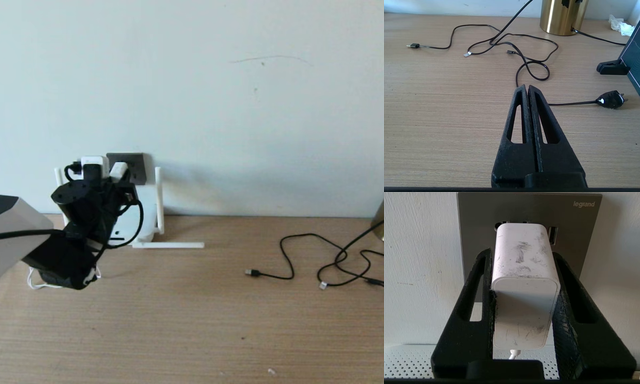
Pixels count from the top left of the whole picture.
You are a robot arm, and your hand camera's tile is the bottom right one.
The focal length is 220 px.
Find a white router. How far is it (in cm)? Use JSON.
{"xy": [400, 360], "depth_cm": 20.2}
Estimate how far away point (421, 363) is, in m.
0.200
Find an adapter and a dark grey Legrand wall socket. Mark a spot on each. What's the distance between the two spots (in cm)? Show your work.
Adapter: at (524, 283), depth ≈ 9.4 cm
Dark grey Legrand wall socket: at (571, 219), depth ≈ 13.9 cm
Gap across the image ≈ 5.1 cm
Depth gap = 13.9 − 9.4 = 4.5 cm
Straight-line distance = √(gap across the image² + depth gap²) = √(5.1² + 4.5²) = 6.8 cm
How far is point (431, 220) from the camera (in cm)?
14.9
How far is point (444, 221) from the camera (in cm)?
14.9
